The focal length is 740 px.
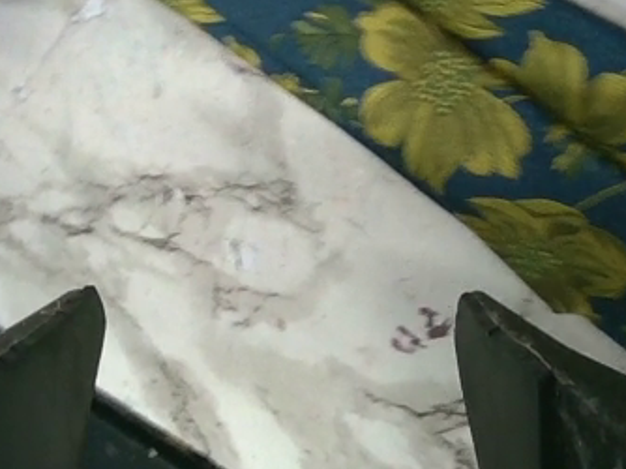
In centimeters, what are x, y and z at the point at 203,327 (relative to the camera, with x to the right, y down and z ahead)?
(-3.8, 3.2, 25.7)

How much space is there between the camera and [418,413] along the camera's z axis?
21.7 centimetres

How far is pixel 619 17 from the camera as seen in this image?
0.156 m

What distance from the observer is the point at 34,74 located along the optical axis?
26.8 centimetres

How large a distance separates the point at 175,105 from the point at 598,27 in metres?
0.131

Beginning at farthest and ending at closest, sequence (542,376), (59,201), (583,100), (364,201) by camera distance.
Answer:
(59,201) > (364,201) > (583,100) > (542,376)

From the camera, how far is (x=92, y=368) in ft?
0.478

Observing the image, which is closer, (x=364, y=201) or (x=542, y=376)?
(x=542, y=376)

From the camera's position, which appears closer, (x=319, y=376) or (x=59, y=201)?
(x=319, y=376)

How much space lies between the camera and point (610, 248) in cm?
16.1

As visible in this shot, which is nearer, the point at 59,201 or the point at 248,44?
the point at 248,44

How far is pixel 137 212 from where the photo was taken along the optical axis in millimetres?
258

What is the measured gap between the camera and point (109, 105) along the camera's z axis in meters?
0.251

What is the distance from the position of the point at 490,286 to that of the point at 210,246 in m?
0.096

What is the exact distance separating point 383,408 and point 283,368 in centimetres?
3.7

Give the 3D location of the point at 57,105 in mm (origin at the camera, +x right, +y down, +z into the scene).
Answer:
(-94, -47, 266)

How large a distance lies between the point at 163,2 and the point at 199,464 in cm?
17.2

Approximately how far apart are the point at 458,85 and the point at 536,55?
1.8 centimetres

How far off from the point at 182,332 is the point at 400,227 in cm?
10.1

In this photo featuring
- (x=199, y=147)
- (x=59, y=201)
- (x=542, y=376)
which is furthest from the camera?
(x=59, y=201)

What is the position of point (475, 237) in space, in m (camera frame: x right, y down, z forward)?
(0.042, 0.001, 0.191)

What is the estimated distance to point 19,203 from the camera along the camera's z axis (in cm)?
29.7

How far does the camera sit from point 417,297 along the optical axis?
0.205m
